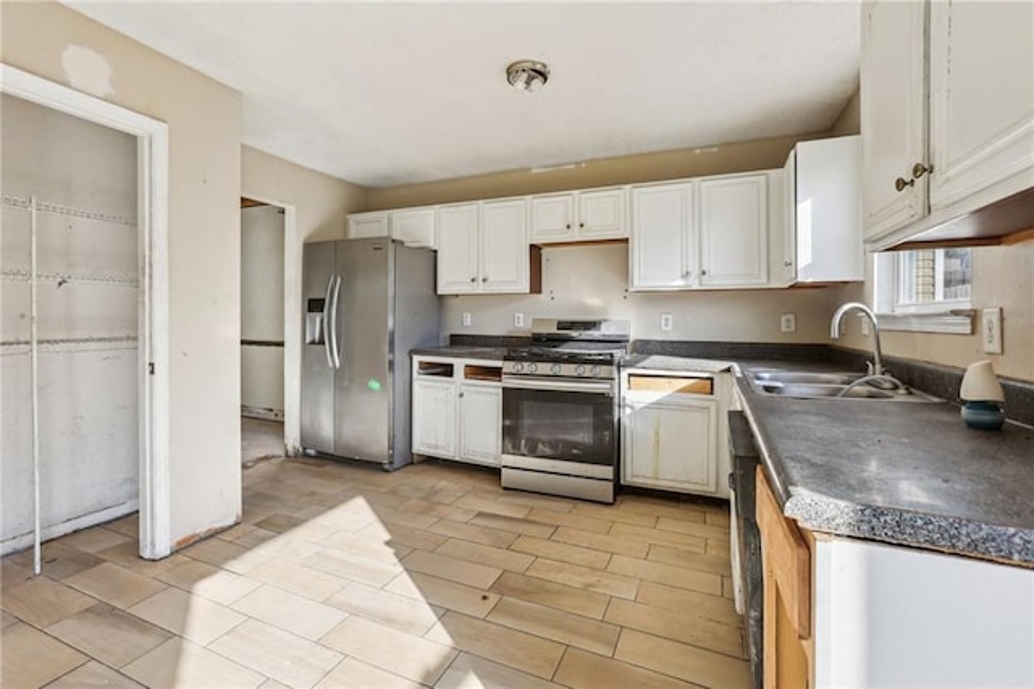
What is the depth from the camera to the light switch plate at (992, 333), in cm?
130.3
